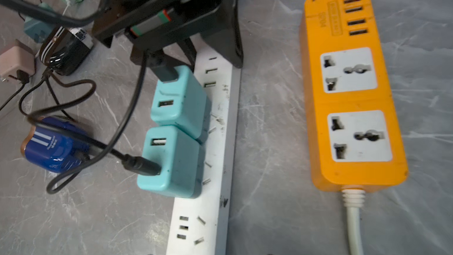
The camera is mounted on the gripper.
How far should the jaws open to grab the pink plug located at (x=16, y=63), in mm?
About 61 mm.
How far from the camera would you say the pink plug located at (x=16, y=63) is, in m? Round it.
The pink plug located at (x=16, y=63) sits about 0.29 m away.
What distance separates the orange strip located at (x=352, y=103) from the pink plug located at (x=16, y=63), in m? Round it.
Somewhere around 0.43 m.
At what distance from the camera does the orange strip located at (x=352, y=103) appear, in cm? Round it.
The orange strip located at (x=352, y=103) sits about 14 cm away.
